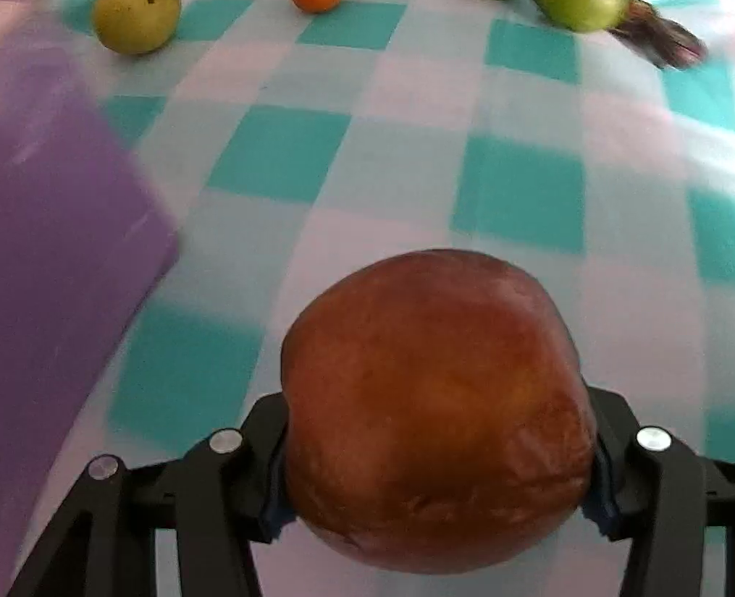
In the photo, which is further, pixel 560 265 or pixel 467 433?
pixel 560 265

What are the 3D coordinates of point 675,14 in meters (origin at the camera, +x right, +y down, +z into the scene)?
(0.211, -0.198, 0.209)

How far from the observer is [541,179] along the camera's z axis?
17.5cm

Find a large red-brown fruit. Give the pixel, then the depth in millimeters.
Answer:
[436,405], 70 millimeters

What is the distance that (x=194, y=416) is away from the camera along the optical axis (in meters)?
0.15

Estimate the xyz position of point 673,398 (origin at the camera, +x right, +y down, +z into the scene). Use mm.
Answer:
(108, 40, 132)

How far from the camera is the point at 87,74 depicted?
0.831 ft

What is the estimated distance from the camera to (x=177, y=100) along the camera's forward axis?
8.78 inches

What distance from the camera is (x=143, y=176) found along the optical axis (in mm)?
200

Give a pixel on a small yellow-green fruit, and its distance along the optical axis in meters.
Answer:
[137,9], 0.218 meters

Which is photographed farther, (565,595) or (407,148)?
(407,148)

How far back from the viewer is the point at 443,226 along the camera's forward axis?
171mm

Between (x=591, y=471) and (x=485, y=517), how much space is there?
0.03 m

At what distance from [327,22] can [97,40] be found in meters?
0.21

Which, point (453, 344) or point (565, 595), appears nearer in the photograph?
point (453, 344)

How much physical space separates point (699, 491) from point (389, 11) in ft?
0.94

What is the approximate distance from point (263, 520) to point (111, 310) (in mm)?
129

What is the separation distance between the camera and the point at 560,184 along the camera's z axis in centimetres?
17.3

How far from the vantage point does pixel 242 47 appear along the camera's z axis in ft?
0.78
